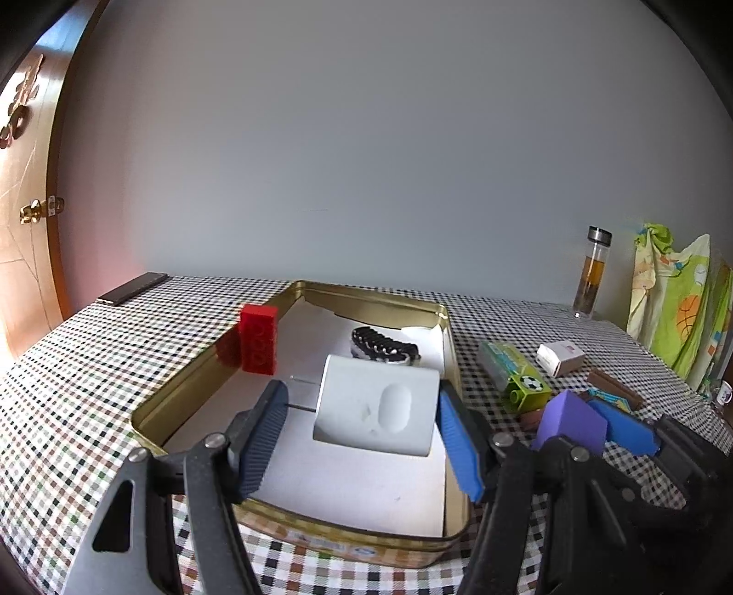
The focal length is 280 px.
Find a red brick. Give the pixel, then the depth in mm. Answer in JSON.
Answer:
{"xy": [258, 338], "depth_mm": 223}

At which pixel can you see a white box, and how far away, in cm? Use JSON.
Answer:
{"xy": [377, 409], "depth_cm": 9.8}

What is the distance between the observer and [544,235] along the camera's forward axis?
0.52 meters

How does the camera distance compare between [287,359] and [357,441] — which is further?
[287,359]

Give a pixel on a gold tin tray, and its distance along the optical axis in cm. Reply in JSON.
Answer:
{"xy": [197, 394], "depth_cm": 17.7}

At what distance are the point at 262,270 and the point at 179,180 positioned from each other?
10.75 inches

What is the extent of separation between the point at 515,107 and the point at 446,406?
0.61 metres

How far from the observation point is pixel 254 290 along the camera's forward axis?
0.45 metres

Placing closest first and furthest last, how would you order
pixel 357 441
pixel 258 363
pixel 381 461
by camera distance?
pixel 357 441, pixel 381 461, pixel 258 363

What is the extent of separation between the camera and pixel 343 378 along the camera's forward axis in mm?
103

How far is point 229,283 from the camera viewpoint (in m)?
0.47

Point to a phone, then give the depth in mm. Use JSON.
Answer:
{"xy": [132, 289], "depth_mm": 384}

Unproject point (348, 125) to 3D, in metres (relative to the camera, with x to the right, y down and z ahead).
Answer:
(-0.031, -0.311, 0.437)

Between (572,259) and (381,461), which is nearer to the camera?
(381,461)

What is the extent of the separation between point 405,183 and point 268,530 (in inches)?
20.23

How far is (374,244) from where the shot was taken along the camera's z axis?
20.35 inches

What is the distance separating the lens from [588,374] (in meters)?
0.29

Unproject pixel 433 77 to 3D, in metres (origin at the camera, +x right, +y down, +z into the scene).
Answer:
(0.128, -0.418, 0.401)

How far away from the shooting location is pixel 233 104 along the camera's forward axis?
0.41 metres

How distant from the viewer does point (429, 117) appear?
0.43 meters
